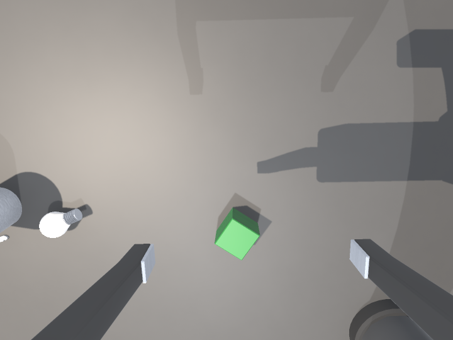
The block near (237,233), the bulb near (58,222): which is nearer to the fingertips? the block
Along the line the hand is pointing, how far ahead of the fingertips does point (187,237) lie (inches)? 6.6 inches
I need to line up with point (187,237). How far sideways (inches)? left 2.4 inches
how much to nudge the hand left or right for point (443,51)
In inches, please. right 7.8 inches
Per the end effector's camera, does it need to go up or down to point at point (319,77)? up
